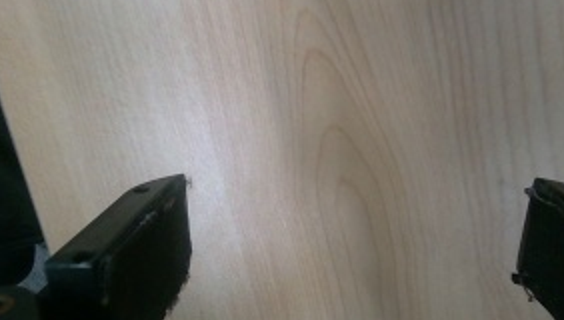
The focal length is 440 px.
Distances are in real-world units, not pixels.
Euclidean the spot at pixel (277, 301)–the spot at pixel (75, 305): 12 centimeters
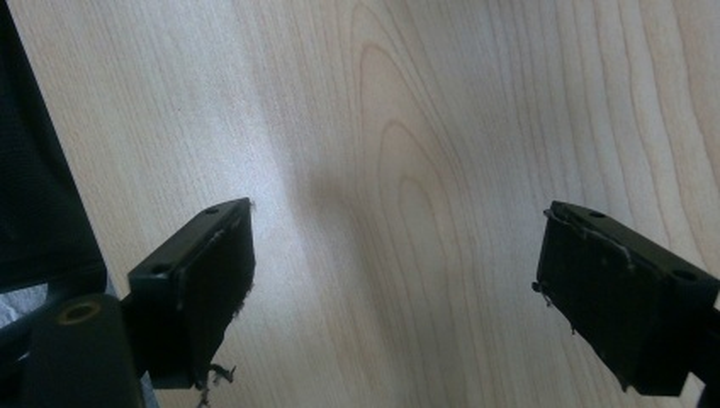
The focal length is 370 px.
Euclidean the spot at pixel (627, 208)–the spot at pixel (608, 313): 9 centimeters
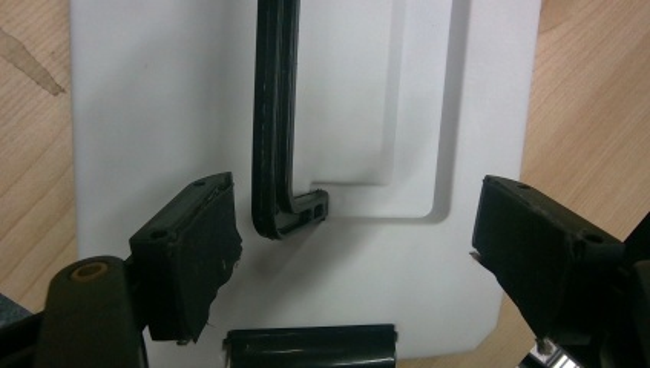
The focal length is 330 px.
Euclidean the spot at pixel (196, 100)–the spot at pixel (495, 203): 10 centimeters
